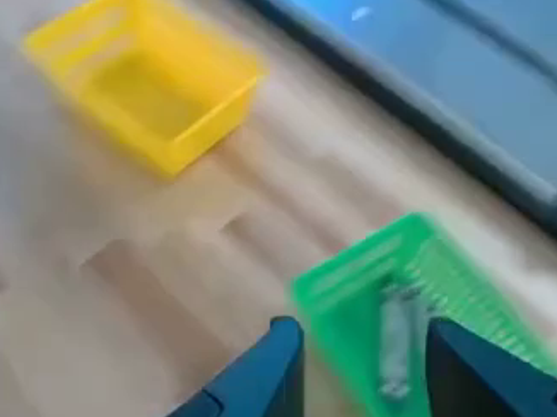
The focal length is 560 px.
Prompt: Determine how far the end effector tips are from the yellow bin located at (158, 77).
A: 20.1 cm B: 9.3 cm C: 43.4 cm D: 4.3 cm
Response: C

